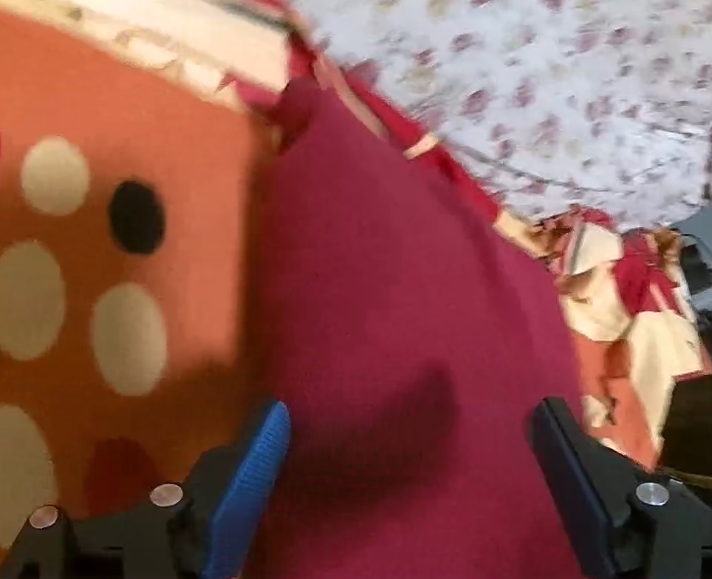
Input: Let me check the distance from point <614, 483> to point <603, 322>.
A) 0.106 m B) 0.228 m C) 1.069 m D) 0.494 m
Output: D
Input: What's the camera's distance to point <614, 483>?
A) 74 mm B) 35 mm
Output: A
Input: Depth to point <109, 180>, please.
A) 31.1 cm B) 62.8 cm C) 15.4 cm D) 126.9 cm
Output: C
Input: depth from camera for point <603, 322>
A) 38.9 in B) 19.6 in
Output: B
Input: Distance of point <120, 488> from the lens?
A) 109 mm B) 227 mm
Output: A
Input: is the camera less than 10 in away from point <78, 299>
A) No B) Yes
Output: B
